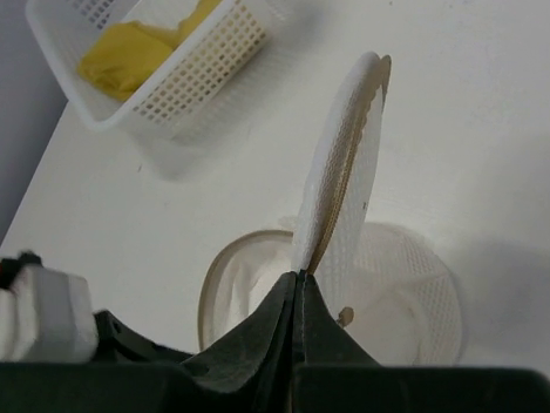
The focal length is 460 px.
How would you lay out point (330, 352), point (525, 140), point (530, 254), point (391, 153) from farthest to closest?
1. point (391, 153)
2. point (525, 140)
3. point (530, 254)
4. point (330, 352)

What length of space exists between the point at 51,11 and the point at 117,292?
1.382ft

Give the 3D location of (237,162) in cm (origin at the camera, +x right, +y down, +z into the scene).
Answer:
(-4.2, -5.0, 53.3)

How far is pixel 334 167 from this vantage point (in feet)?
0.450

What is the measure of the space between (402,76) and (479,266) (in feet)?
0.687

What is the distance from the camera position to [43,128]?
0.768m

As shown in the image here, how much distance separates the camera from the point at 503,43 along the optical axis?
0.419 m

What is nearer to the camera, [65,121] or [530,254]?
[530,254]

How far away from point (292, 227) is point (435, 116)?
0.572ft

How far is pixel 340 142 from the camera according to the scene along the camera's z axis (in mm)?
138

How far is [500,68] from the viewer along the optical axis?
0.412 meters

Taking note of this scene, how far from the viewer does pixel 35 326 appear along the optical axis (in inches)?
6.68

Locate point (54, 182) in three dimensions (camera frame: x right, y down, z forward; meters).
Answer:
(-0.319, -0.034, 0.697)

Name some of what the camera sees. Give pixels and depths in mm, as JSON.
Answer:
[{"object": "lid", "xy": [340, 171], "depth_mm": 137}, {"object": "bag", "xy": [411, 295], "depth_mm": 373}, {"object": "basket", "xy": [211, 54], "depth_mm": 516}]

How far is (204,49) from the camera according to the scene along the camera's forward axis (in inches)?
19.84

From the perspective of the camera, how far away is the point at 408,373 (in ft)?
0.107

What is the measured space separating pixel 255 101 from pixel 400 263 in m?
0.271

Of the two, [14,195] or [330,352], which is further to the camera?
[14,195]
